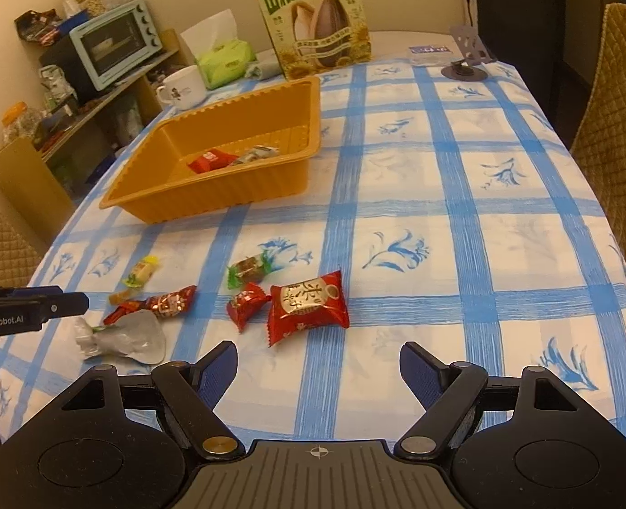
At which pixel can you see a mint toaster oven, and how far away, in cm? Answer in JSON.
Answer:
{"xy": [113, 41], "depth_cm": 100.7}

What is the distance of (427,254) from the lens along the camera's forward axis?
0.279 metres

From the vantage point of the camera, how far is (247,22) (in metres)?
1.168

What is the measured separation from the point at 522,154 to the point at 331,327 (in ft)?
1.007

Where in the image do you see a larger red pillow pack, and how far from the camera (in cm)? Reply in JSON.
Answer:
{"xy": [307, 306], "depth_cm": 23.8}

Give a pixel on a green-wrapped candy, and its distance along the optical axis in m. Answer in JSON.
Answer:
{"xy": [249, 268], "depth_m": 0.297}

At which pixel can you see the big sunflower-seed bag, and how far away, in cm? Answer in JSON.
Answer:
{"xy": [314, 26], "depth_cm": 54.6}

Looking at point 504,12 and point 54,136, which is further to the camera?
point 54,136

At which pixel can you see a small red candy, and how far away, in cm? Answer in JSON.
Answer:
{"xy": [244, 304], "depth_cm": 26.5}

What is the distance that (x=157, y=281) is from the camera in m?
0.334

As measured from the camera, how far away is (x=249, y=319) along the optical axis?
277 millimetres

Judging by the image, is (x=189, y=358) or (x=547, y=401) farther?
(x=189, y=358)

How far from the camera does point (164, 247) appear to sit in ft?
1.205

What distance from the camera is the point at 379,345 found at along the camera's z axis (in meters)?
0.237

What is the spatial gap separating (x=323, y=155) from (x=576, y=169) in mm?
320

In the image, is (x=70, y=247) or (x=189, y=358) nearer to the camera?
(x=189, y=358)

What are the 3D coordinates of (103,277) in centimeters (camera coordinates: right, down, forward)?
(-26.2, 2.7, 36.4)

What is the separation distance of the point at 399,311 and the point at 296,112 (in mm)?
338

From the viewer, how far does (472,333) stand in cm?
22.3

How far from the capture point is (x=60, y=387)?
0.270m

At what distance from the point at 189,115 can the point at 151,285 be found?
0.285 meters

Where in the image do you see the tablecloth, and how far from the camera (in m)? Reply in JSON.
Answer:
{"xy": [469, 206], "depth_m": 0.304}

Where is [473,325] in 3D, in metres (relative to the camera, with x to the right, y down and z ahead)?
(0.119, 0.052, 0.228)
